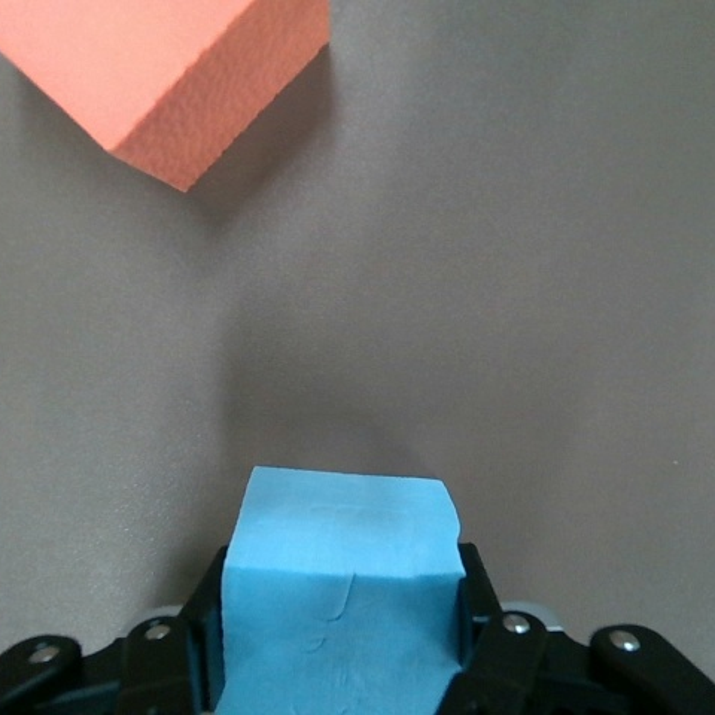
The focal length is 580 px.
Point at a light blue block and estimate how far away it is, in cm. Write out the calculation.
Position in the image: (344, 572)
Opposite edges: (222, 590), (456, 598)
Size in the image = √((456 − 222)² + (598 − 590)²) = 234 px
Actual size ≈ 5.2 cm
Depth = focal length × actual size ÷ size in the image = 580 × 5.2 ÷ 234 = 12.9 cm
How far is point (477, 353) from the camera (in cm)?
18.1
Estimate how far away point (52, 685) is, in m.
0.10
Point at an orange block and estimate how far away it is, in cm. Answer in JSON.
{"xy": [163, 78], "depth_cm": 10.3}
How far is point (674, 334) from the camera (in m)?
0.19
